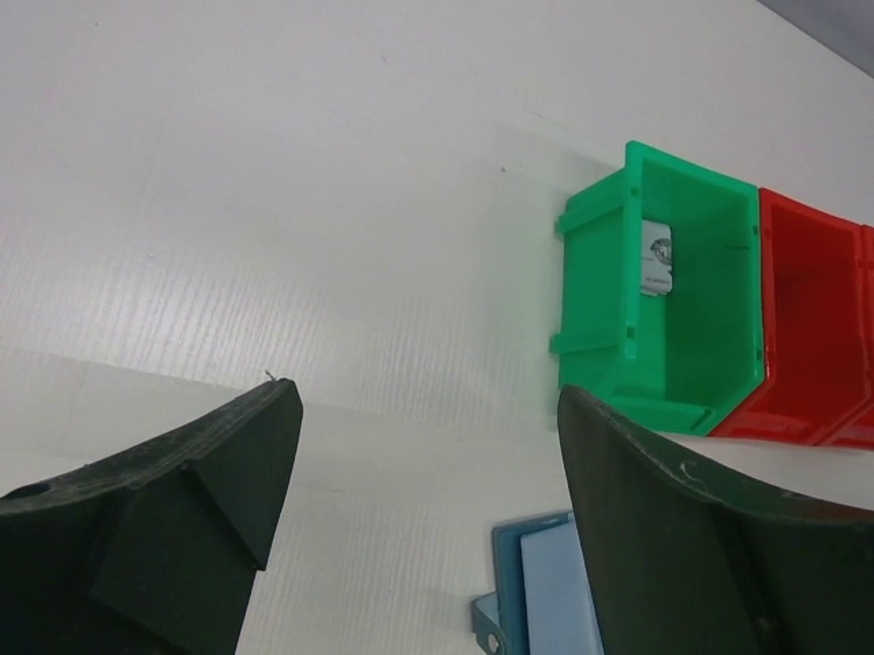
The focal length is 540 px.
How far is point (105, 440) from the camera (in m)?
0.268
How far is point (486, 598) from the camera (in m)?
0.334
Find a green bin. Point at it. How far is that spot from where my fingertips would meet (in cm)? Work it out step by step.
Where the fingertips would meet: pixel (426, 390), depth ≈ 15.0 cm
Green bin: pixel (672, 358), depth ≈ 41.5 cm
Forward = object depth − fingertip depth = 41.5 − 15.0 = 26.5 cm
Right of the fingertips ≈ 18.4 cm
Down from the fingertips ≈ 0.4 cm
Straight-line distance = √(forward² + right² + down²) = √(26.5² + 18.4² + 0.4²) = 32.3 cm
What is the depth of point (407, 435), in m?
0.331
